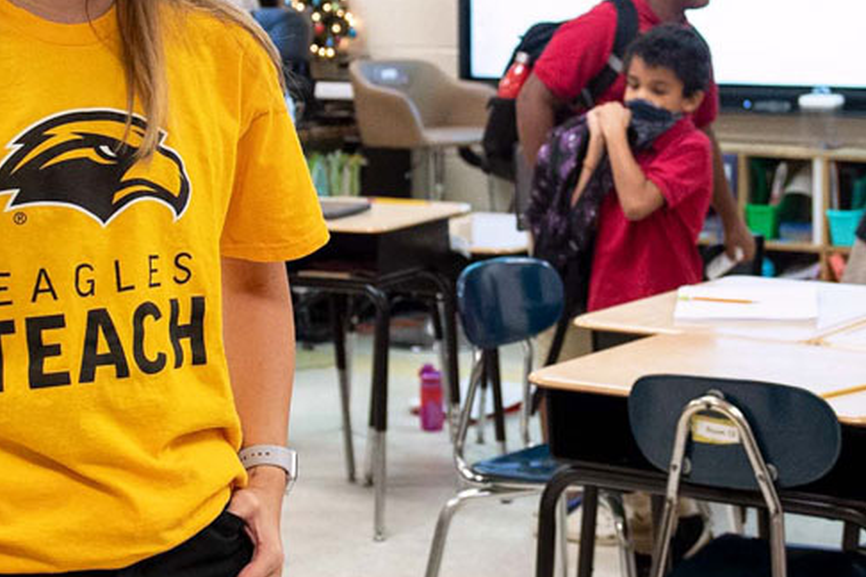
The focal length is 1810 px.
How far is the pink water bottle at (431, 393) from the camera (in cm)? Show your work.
Endpoints: (432, 364), (431, 432)
Physical size: about 21.1 cm
Size in the image = sqrt((432 - 431)^2 + (432 - 364)^2) = 68 px
Distance from the camera = focal length * physical size / size in the image = 1810 * 21.1 / 68 = 561.6 cm
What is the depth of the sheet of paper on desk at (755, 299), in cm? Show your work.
Endpoints: (676, 298), (818, 300)
Physical size: about 27.7 cm
Size in the image = sqrt((818 - 676)^2 + (300 - 298)^2) = 142 px
Distance from the camera = focal length * physical size / size in the image = 1810 * 27.7 / 142 = 353.1 cm
